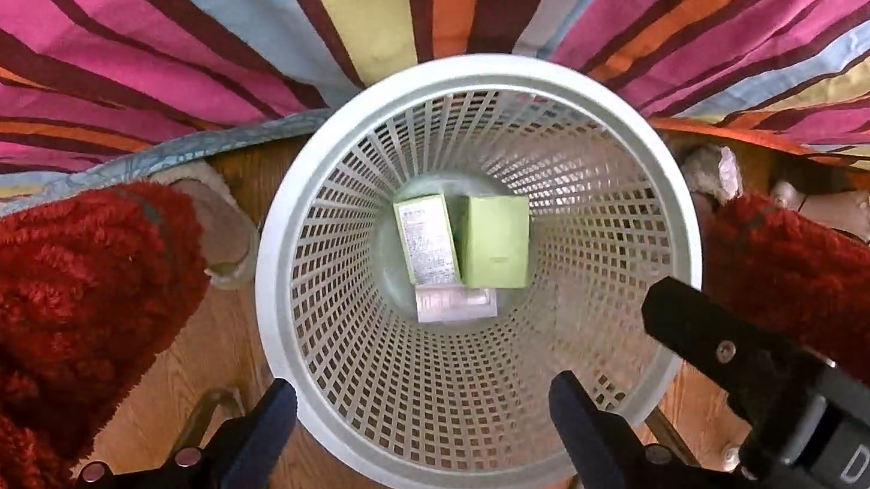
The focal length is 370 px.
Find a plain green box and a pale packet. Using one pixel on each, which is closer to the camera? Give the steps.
Plain green box: at (497, 250), depth ≈ 32.7 cm
Pale packet: at (455, 305), depth ≈ 38.6 cm
Compare the depths: 32.7 < 38.6
Closer to the camera: plain green box
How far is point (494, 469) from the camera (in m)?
0.215
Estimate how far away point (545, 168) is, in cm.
26.7
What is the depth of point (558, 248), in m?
0.332
